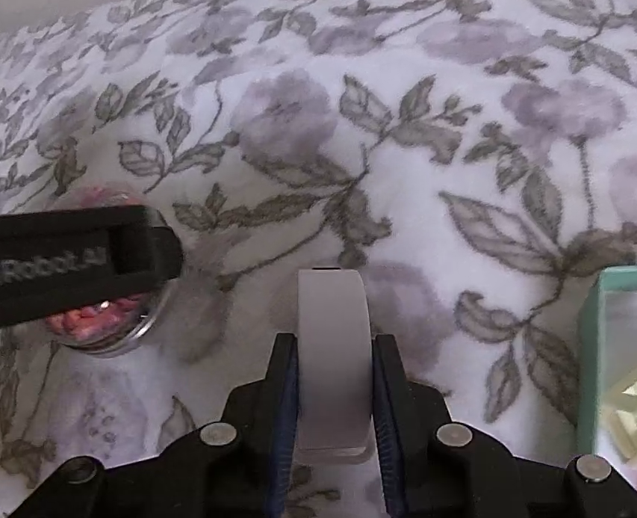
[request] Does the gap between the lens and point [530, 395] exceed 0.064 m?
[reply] yes
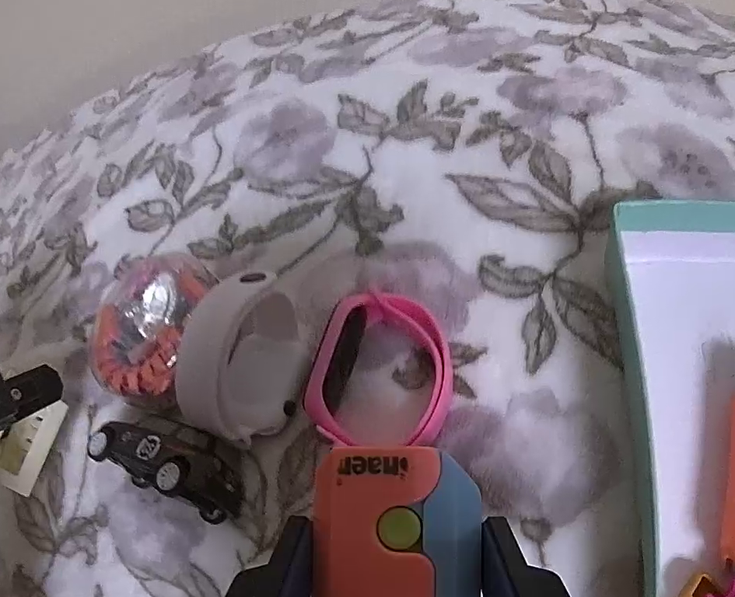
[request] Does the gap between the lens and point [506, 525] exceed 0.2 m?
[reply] no
